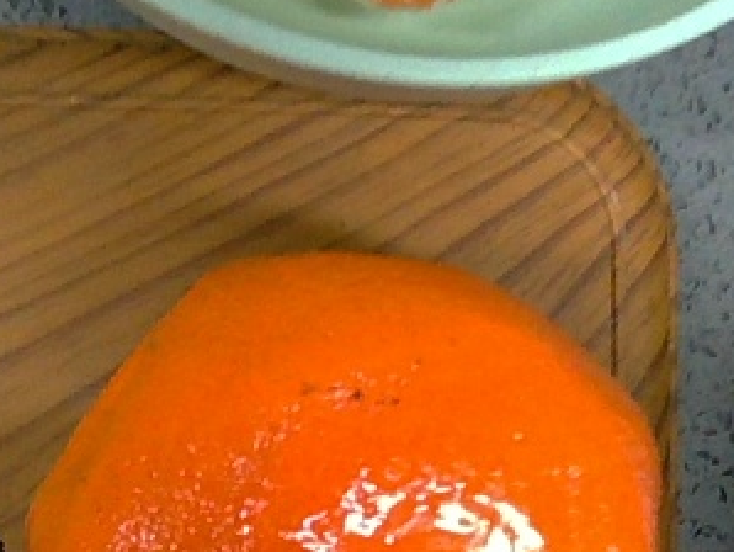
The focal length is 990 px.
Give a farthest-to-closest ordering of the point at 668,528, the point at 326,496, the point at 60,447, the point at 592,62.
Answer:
the point at 668,528 → the point at 60,447 → the point at 592,62 → the point at 326,496

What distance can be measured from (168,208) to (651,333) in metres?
0.079

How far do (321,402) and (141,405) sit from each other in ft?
0.062

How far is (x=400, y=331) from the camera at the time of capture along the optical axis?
0.098 meters

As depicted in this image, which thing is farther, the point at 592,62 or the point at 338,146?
the point at 338,146

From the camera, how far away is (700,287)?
0.176 m

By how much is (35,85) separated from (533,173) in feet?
0.255

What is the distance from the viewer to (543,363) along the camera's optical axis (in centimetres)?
10.0

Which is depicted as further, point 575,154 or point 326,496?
point 575,154

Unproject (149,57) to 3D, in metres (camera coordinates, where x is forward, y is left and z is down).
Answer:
(0.152, 0.033, -0.033)

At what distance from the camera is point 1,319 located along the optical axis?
0.141m

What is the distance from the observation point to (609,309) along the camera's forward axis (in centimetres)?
16.0

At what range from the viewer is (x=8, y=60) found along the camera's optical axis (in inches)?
5.82

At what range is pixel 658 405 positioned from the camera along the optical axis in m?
0.159

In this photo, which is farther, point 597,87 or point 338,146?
point 597,87

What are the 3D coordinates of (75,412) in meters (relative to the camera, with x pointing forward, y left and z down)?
(0.141, 0.043, 0.020)

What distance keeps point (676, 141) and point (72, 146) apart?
103 millimetres

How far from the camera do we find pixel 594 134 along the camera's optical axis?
0.535ft

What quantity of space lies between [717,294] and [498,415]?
0.311 feet

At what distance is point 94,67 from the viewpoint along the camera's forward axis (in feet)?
0.493

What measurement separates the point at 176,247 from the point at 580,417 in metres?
0.073

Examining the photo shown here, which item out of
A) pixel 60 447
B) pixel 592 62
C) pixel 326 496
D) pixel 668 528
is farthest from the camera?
pixel 668 528

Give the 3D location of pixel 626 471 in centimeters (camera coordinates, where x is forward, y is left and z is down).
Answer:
(9.7, -2.6, 1.9)
